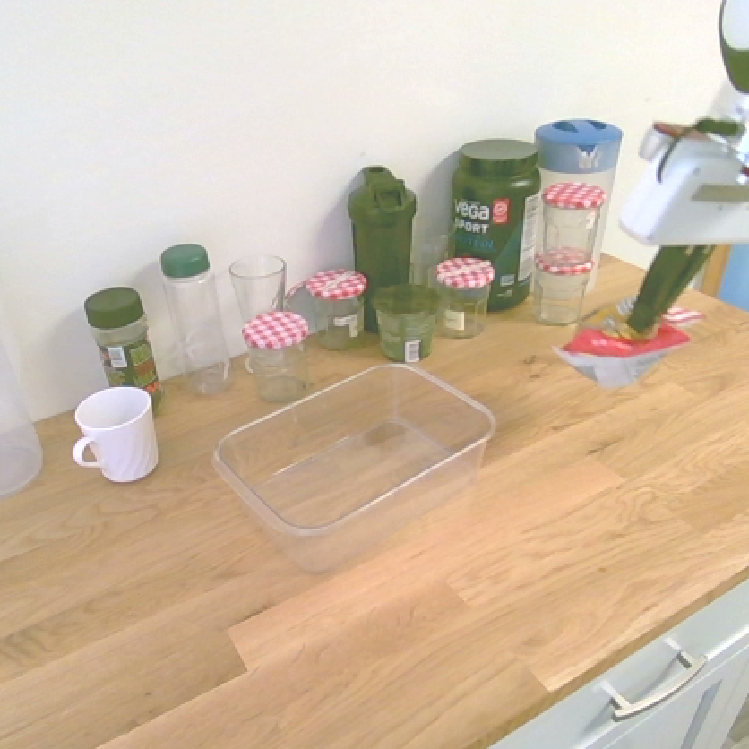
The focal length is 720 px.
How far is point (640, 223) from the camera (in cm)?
55.8
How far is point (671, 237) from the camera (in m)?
0.579
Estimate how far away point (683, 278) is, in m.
0.644
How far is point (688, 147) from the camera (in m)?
0.531
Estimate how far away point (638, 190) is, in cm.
55.6
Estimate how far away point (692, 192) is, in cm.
55.6
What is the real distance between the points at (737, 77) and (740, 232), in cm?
21.0
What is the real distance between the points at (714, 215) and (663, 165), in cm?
8.6
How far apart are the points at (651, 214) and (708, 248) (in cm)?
11.8
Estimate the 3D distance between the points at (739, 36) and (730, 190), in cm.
17.5
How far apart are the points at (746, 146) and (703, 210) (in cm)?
5.3
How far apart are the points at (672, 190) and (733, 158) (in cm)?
6.0
